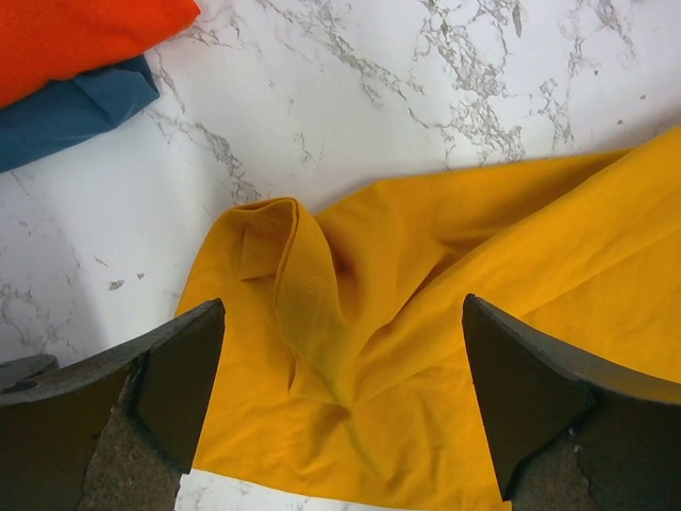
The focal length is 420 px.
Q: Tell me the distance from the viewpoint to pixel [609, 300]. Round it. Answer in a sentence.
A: It's 28 centimeters away.
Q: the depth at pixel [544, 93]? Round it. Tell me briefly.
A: About 27 centimeters from the camera.
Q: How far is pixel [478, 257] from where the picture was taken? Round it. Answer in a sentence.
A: I'd estimate 24 centimeters.
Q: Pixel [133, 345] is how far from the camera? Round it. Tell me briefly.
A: Approximately 10 centimeters.
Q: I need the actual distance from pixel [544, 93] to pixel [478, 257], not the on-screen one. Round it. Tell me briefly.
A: Roughly 12 centimeters.
